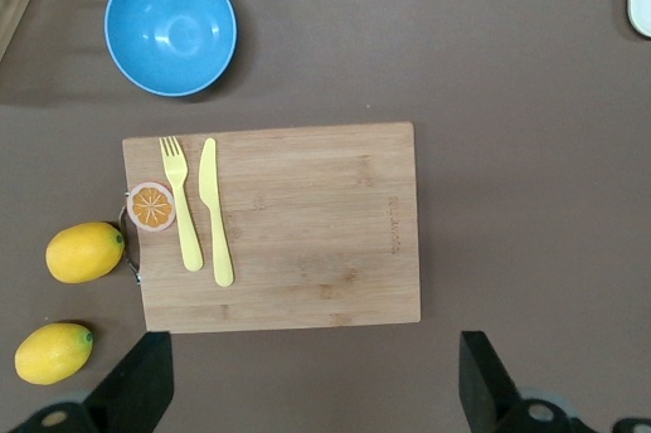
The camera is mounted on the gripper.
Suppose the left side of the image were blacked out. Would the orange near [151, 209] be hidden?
yes
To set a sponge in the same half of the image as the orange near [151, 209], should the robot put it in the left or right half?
left
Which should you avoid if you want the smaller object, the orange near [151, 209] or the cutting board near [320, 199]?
the cutting board
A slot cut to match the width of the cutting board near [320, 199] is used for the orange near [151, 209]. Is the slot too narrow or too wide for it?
too wide
